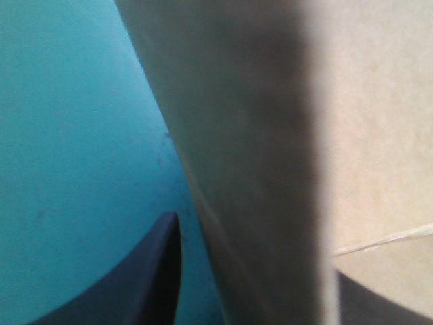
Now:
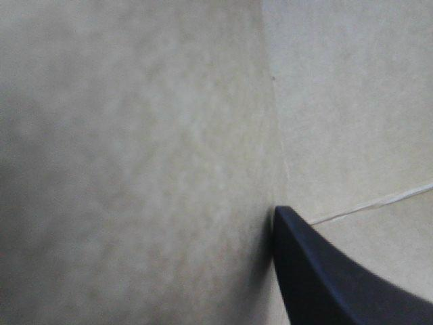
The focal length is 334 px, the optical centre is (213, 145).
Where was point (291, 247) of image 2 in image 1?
on the gripper
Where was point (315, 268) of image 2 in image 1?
on the gripper
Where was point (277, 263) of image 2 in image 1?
on the gripper
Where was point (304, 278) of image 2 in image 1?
on the gripper
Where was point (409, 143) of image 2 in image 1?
out of view
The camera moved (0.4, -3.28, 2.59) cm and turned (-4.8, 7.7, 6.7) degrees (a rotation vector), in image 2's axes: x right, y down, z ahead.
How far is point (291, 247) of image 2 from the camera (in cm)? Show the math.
Same point in image 1: it moves with the camera, so can't triangulate
Depth ~ 9.5 cm
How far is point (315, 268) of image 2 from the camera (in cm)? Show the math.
Same point in image 1: it moves with the camera, so can't triangulate
Depth ~ 7.8 cm
